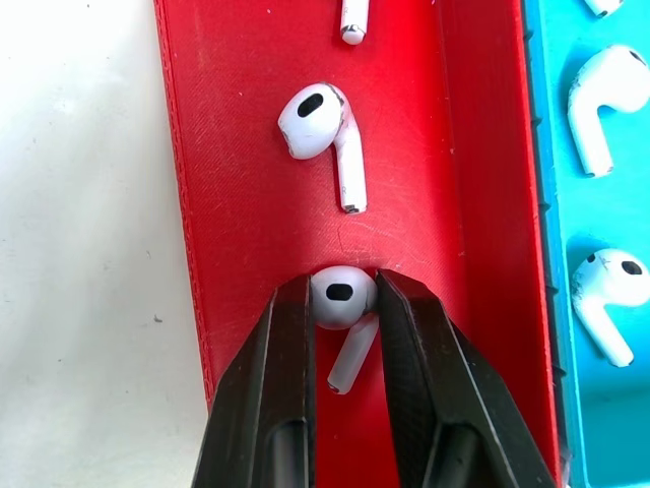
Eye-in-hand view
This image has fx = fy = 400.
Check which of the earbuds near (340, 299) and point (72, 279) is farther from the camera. Point (72, 279)
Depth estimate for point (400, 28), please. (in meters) 0.11 m
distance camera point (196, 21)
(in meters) 0.10 m
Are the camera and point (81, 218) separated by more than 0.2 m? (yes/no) No
